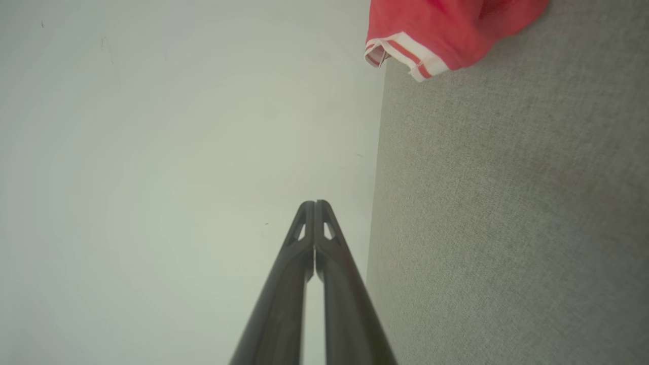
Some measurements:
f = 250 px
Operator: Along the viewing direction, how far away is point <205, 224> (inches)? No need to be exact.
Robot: Approximately 18in
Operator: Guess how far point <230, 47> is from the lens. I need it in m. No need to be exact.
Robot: Approximately 0.38m
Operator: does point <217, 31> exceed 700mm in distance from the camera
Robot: No
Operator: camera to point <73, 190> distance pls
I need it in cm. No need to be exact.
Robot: Approximately 41cm
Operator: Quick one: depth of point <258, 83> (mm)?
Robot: Approximately 394mm
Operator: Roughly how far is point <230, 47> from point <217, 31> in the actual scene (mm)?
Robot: Approximately 28mm
